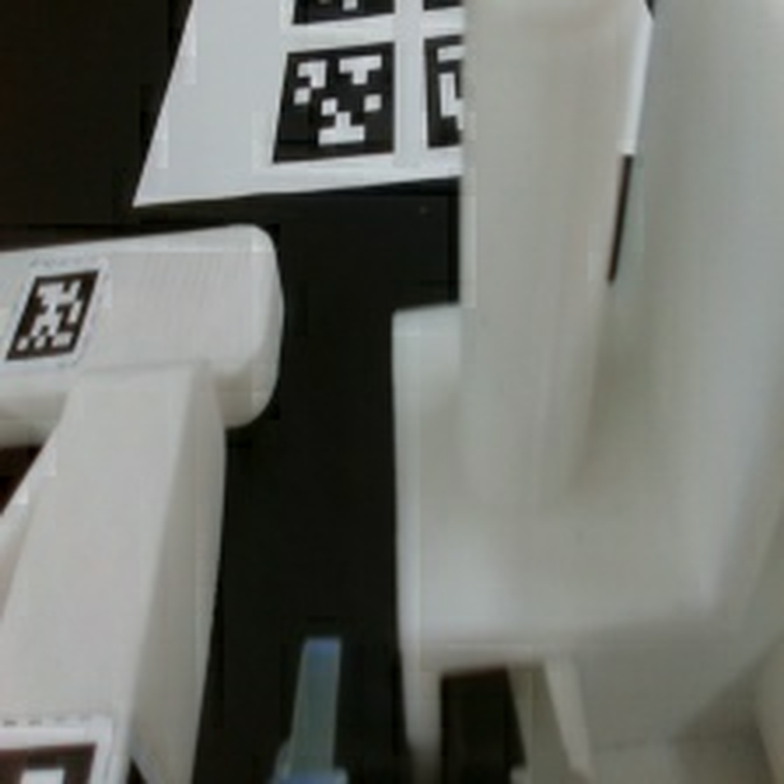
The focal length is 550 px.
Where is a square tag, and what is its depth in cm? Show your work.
Location: (337, 103)
Endpoints: (281, 106), (393, 98)
Apparent span = sqrt((393 - 281)^2 + (106 - 98)^2) = 112 px
Real span: about 4.7 cm
Distance from the camera = focal length * real span / apparent span = 550 * 4.7 / 112 = 23.1 cm
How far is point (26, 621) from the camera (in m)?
0.110
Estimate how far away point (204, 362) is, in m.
0.144
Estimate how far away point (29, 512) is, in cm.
13.2
